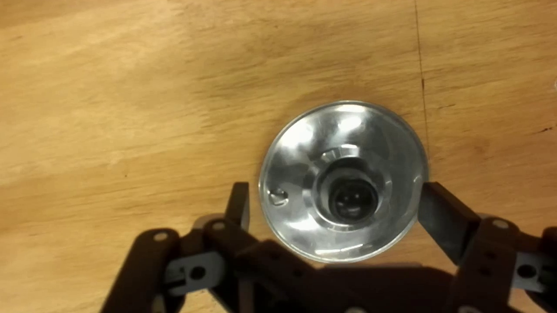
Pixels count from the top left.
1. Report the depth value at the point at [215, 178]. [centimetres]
18.2 centimetres.
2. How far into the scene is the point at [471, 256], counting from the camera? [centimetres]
9.1 centimetres.
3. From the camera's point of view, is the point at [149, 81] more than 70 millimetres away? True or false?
True.
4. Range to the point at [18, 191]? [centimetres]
17.9 centimetres.
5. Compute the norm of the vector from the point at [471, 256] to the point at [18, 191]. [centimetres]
22.0 centimetres.
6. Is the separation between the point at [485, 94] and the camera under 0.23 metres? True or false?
True.
